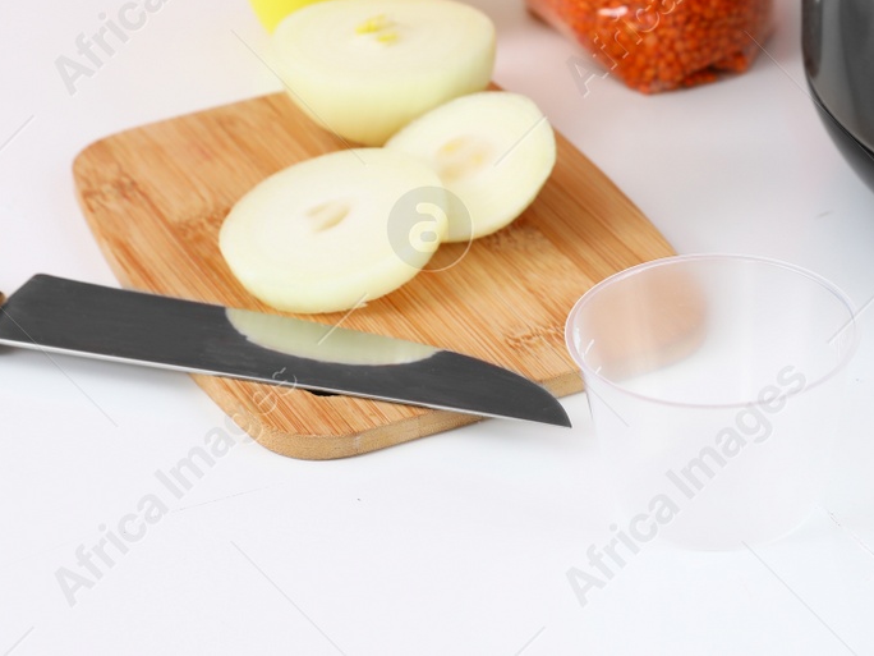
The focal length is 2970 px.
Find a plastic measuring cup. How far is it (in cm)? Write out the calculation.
Pixel: (713, 395)
Edges: (713, 253), (716, 549)
Apparent size = √((716 − 713)² + (549 − 253)²) = 296 px
Actual size ≈ 8.4 cm
Depth = focal length × actual size ÷ apparent size = 2970 × 8.4 ÷ 296 = 84.3 cm
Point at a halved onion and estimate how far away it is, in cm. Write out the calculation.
Pixel: (380, 59)
Edges: (276, 72), (492, 47)
Apparent size = √((492 − 276)² + (72 − 47)²) = 217 px
Actual size ≈ 7.1 cm
Depth = focal length × actual size ÷ apparent size = 2970 × 7.1 ÷ 217 = 97.2 cm
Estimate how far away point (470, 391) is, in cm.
84.3
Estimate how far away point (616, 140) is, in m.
0.995
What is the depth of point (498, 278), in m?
0.914
